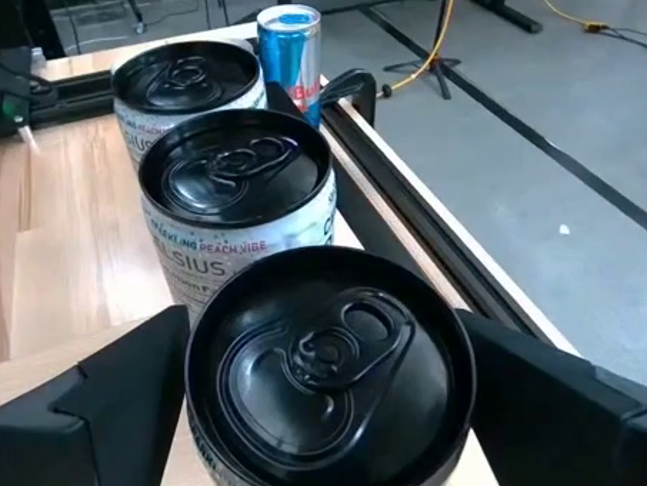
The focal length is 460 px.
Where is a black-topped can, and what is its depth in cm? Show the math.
Pixel: (236, 169)
Edge pixels: (154, 239), (328, 143)
Apparent size = sqrt((328 - 154)^2 + (239 - 143)^2) = 199 px
True size: about 5.8 cm
Distance = focal length * true size / apparent size = 460 * 5.8 / 199 = 13.4 cm
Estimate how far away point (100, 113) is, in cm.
54.6
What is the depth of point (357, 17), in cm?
291.4
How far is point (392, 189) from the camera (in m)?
0.42
